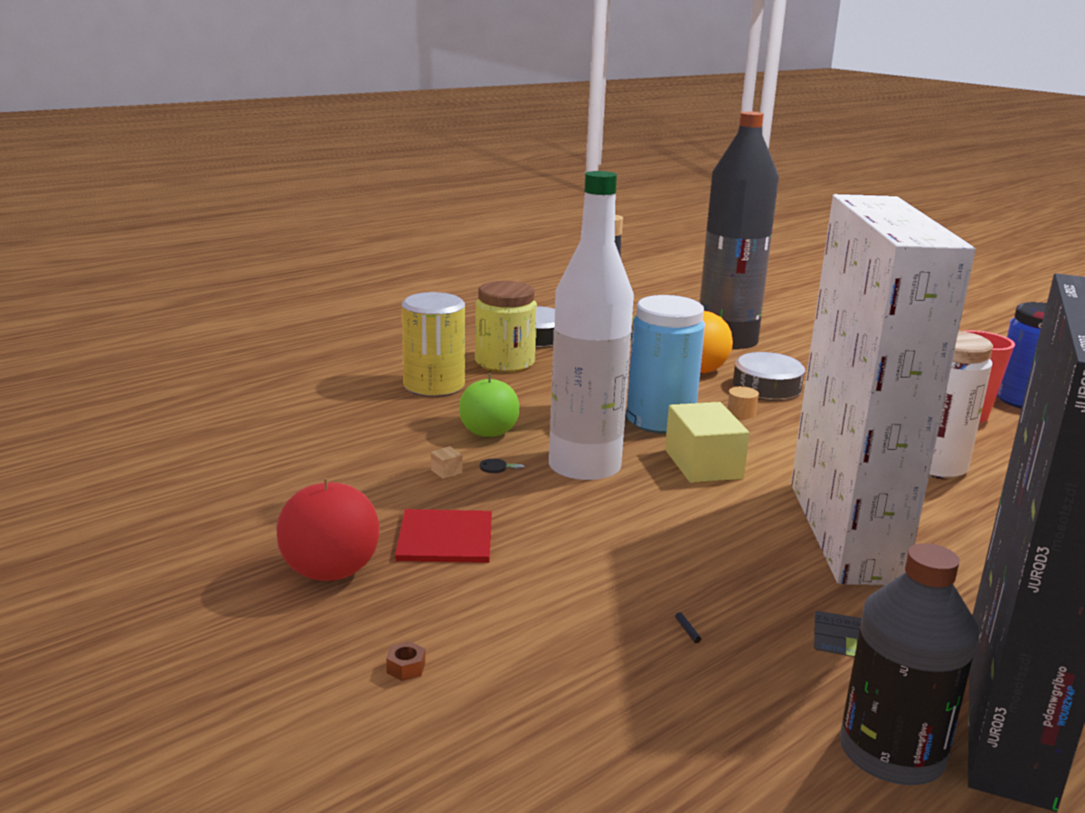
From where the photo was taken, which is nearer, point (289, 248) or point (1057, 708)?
point (1057, 708)

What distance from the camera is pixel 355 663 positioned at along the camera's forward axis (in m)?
0.754

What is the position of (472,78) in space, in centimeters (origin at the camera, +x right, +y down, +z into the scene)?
(-29.5, -138.5, 431.1)

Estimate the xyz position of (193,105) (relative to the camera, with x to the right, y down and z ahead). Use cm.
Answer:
(-119.6, -103.4, 351.0)

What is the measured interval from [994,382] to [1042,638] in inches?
25.30

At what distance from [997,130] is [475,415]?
319.1 centimetres

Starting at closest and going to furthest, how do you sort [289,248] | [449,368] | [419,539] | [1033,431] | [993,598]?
[1033,431] → [993,598] → [419,539] → [449,368] → [289,248]

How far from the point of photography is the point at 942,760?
0.660 meters

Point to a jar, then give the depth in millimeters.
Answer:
[505, 326], 1271 millimeters

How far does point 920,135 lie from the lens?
344.5 cm

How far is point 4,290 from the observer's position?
1.545 metres

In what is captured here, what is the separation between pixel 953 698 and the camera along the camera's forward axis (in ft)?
2.091

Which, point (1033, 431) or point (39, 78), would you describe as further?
point (39, 78)

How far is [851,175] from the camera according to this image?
2689 mm

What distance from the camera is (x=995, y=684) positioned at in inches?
24.61

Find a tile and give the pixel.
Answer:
(445, 536)

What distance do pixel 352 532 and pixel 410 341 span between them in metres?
0.419

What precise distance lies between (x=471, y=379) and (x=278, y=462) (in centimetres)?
30.4

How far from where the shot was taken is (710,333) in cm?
127.8
